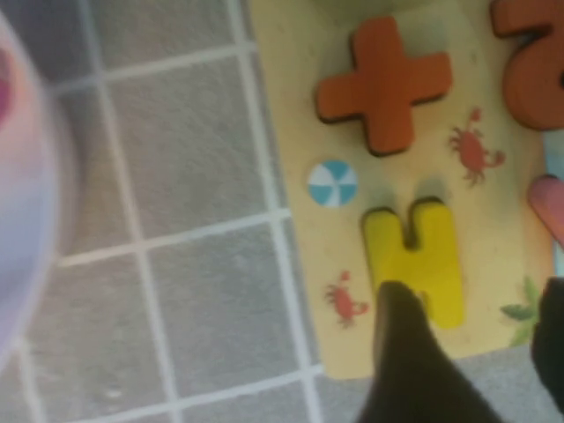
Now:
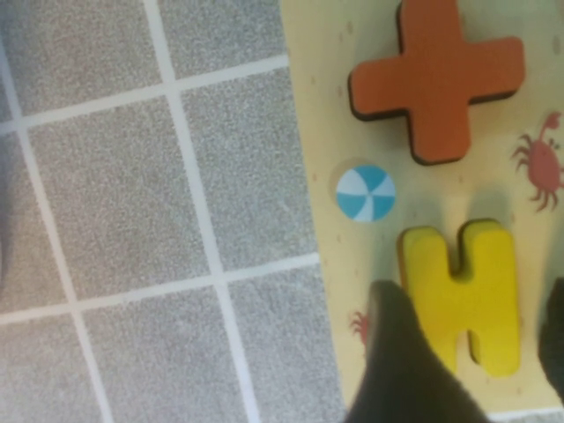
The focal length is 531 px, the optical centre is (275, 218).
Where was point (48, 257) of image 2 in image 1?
[117, 199]
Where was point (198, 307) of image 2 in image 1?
[255, 243]
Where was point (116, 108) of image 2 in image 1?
[192, 65]
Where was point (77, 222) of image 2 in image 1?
[148, 166]
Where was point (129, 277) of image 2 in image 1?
[193, 216]
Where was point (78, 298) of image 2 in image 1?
[144, 237]
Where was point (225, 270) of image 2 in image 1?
[280, 207]
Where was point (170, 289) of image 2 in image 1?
[230, 228]
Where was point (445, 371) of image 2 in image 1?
on the gripper
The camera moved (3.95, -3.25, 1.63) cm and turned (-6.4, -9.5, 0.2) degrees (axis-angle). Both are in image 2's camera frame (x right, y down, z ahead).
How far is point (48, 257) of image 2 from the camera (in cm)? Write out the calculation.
In image 1: (117, 199)
Lens distortion: small
Corrected for the turn = (117, 199) rotated by (6.4, 9.5, -0.2) degrees = (208, 141)
Shift in x = 208 - 48 = 160 px
Pixels from centre = 208 - 275 = -67 px
Depth = (focal length * move right - pixels from centre * move ahead) / shift = (531 * 3.95 - (-67) * 1.63) / 160 = (2097.45 - (-109.21)) / 160 = 2206.66 / 160 = 13.8 cm
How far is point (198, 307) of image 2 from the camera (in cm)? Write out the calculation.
In image 1: (255, 243)
Lens distortion: small
Corrected for the turn = (255, 243) rotated by (6.4, 9.5, -0.2) degrees = (344, 183)
Shift in x = 344 - 198 = 146 px
Pixels from centre = 344 - 275 = 69 px
Depth = (focal length * move right - pixels from centre * move ahead) / shift = (531 * 3.95 - 69 * 1.63) / 146 = (2097.45 - 112.47) / 146 = 1984.98 / 146 = 13.6 cm
